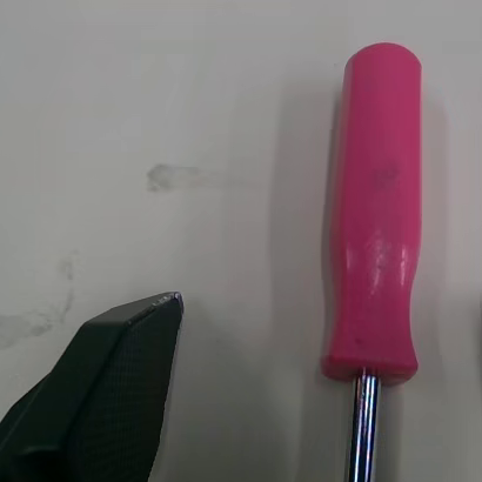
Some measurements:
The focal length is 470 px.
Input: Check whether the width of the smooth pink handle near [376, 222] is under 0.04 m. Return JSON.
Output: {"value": true}
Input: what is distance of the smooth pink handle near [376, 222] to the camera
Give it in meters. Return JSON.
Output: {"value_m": 0.104}
